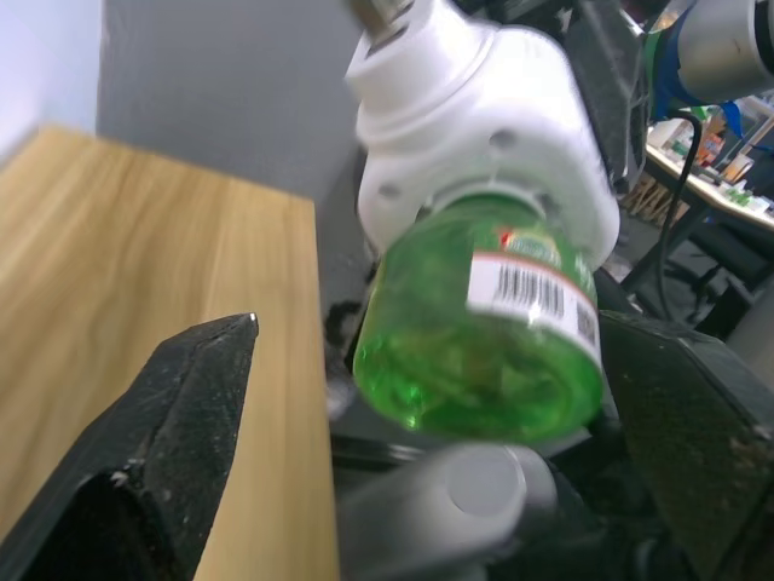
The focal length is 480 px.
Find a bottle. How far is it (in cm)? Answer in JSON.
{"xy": [497, 327], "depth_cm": 7.7}
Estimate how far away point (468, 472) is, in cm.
36.6
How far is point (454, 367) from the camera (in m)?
0.085
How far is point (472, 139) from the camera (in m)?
0.092
